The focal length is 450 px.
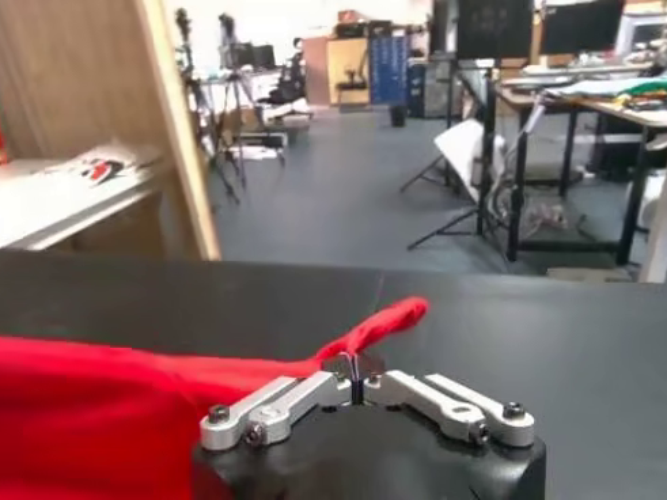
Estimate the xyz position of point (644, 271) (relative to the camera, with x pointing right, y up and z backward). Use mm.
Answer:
(1004, -68, -1436)

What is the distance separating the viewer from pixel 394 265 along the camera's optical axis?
2242 mm

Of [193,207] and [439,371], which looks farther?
[193,207]

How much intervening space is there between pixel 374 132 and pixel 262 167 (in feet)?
5.76

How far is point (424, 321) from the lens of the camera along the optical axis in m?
0.41

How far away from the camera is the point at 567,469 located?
0.865 feet

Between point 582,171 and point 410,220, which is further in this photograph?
point 582,171

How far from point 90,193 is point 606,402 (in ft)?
3.17

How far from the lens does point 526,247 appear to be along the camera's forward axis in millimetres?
2232

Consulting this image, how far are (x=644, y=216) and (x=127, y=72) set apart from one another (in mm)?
2481

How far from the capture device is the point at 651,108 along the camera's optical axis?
123.8 cm

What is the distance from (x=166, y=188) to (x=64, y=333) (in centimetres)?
80.5

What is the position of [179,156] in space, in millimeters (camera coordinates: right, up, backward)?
(-346, 209, -1005)

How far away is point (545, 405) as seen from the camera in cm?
30.9

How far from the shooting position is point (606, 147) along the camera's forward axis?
128.43 inches

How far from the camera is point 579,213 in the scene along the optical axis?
8.694 feet

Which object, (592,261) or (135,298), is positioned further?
(592,261)
